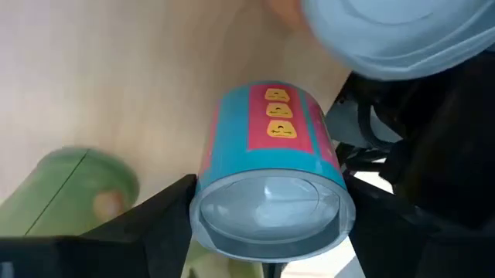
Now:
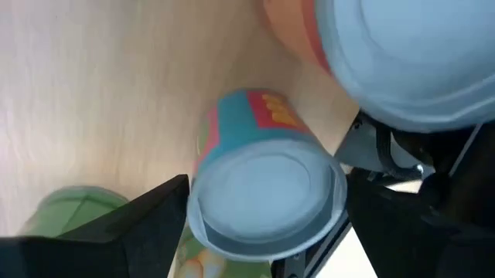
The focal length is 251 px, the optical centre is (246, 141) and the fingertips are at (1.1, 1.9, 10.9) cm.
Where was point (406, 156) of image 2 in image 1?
[384, 129]
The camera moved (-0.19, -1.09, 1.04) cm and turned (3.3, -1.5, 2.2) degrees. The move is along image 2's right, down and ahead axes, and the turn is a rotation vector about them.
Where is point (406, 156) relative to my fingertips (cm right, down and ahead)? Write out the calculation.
Same point in image 1: (384, 129)
Lens distortion: small
With the camera's turn undone = (384, 129) rotated by (-3.3, 1.5, -2.2) degrees = (392, 138)
Parallax in y = 138 - 156 = -18 px
Pixels from centre = 138 - 141 = -3 px
Depth = (focal length * move down - pixels from centre * move ahead) / parallax = (251 * (-1.09) - (-3) * 1.04) / (-18) = (-273.59 - (-3.12)) / (-18) = -270.47 / (-18) = 15.0 cm
Right of the camera = (x - centre x) * depth / focal length = (406 - 246) * 15.0 / 251 = 9.6 cm
Down from the camera = (y - centre y) * depth / focal length = (156 - 141) * 15.0 / 251 = 0.9 cm
Offset = (right, down, depth) - fingertips = (9.6, 0.9, 15.0) - (1.1, 1.9, 10.9) = (8.5, -1.0, 4.1) cm
Between the fingers? no
